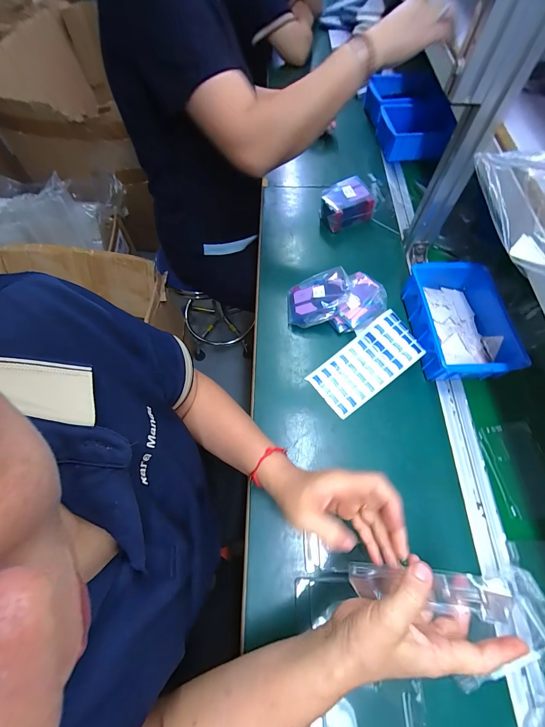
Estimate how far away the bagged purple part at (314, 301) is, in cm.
54.0
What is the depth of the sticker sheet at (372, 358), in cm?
48.6
